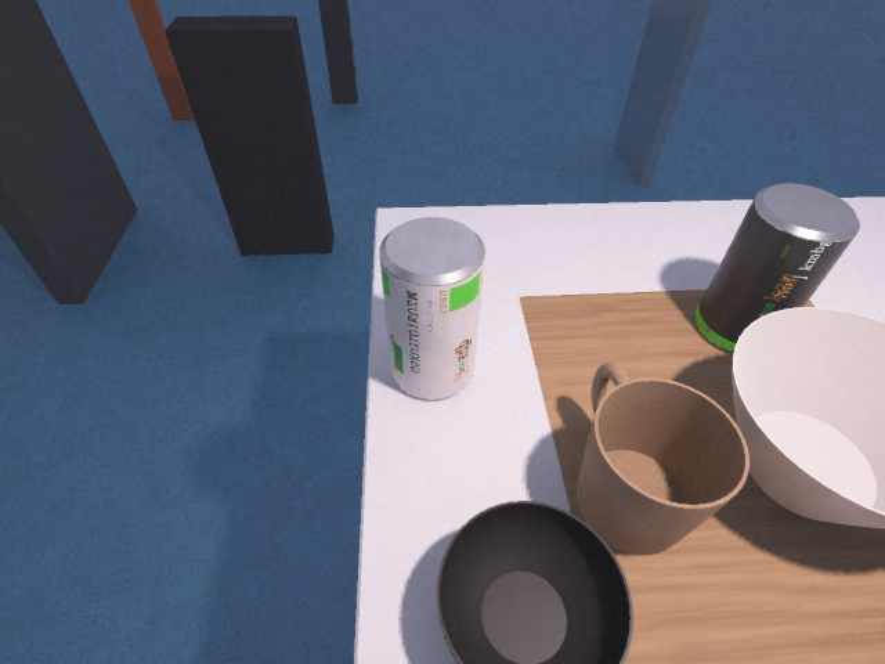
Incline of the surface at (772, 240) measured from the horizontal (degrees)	90
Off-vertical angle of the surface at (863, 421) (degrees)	28
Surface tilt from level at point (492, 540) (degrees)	53
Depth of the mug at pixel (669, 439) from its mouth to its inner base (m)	0.071
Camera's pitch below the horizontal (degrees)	47
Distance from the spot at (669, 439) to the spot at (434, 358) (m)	0.160
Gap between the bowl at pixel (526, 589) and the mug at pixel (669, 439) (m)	0.016
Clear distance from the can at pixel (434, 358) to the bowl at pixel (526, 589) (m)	0.104
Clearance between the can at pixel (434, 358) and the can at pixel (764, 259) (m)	0.193
